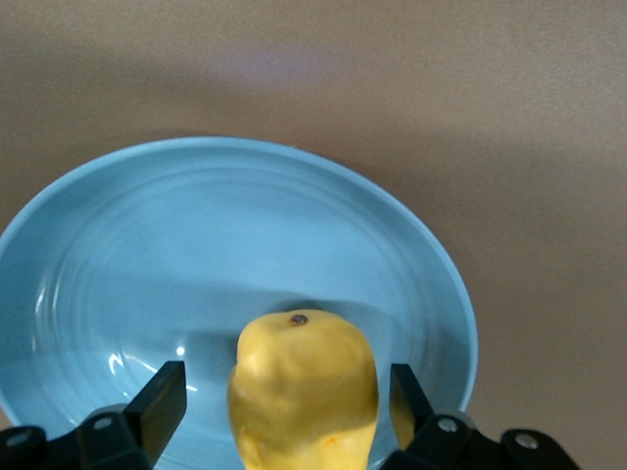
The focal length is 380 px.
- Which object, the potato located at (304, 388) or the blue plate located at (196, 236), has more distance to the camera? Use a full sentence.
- Of the potato located at (304, 388) and the blue plate located at (196, 236), the one farther from the camera is the blue plate.
